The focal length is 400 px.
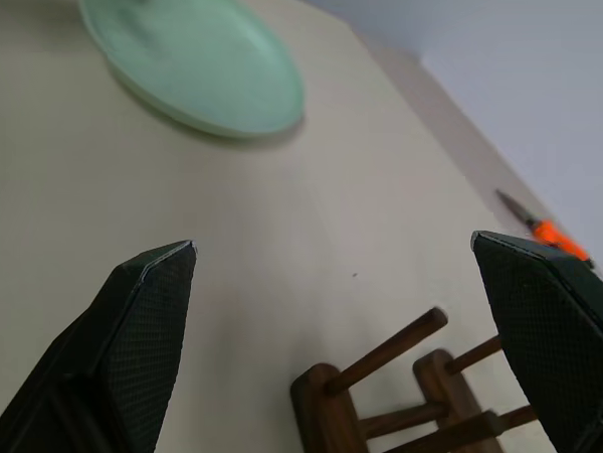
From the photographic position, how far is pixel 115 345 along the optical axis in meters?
0.061

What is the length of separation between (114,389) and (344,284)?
0.216m

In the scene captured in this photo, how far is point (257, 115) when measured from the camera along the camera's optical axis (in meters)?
0.328

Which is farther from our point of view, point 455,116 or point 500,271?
point 455,116

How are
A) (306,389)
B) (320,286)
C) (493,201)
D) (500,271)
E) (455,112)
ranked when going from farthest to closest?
1. (455,112)
2. (493,201)
3. (320,286)
4. (306,389)
5. (500,271)

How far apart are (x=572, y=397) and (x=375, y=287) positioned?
0.215m

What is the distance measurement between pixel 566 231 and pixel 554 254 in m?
0.600

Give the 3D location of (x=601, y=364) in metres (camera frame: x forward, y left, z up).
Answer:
(0.061, -0.046, -0.021)

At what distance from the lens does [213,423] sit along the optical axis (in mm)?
173

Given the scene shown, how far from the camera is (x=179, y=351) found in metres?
0.087

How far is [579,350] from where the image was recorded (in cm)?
6.5

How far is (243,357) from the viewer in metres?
0.200

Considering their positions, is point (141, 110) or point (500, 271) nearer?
point (500, 271)

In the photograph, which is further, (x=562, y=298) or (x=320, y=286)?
(x=320, y=286)

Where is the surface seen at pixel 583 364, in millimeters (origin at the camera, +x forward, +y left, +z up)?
(64, -46, -22)

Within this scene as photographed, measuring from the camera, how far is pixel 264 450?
0.178 meters

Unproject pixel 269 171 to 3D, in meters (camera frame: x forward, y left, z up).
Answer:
(0.301, 0.024, 0.041)

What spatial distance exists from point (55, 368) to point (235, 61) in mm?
358

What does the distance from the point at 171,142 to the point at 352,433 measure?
0.672 ft

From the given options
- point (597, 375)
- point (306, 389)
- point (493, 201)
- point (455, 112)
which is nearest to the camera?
point (597, 375)

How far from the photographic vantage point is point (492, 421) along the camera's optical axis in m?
0.136

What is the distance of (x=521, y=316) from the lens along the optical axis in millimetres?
82

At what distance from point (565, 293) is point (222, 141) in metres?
0.257
